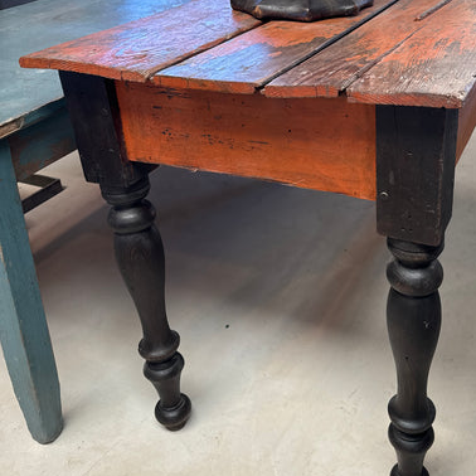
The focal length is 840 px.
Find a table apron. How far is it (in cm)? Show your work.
Pixel: (253, 135)
Endpoints: (120, 117), (374, 155)
Apparent span = √((374 - 120)² + (155 - 117)²) = 257 px
True span ≈ 49.9 cm
Depth = focal length × true span / apparent span = 840 × 49.9 / 257 = 163.1 cm
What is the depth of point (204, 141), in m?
1.69
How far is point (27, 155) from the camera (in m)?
1.84
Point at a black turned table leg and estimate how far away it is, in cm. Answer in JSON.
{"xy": [413, 268], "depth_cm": 165.0}
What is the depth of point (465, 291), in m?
2.67
